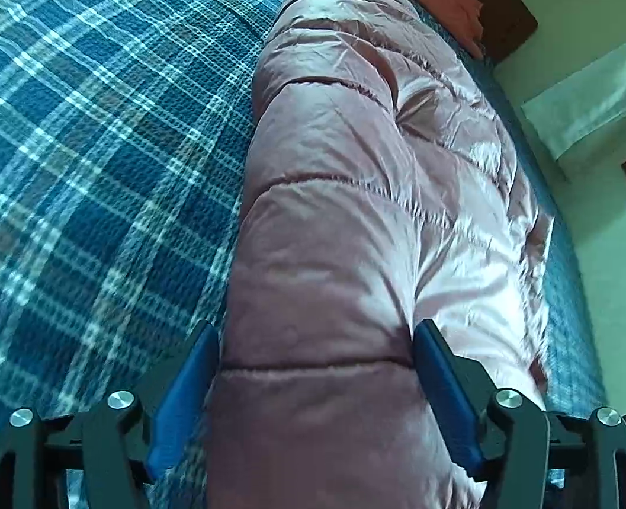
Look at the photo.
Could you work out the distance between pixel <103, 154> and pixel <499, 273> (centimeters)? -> 19.6 centimetres
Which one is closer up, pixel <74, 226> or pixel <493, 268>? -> pixel <74, 226>
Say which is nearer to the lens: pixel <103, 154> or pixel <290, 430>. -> pixel <290, 430>
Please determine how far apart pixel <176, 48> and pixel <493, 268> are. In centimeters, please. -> 22.2 centimetres
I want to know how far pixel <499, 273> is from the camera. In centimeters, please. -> 16.8 centimetres
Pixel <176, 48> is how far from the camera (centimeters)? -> 19.2 centimetres
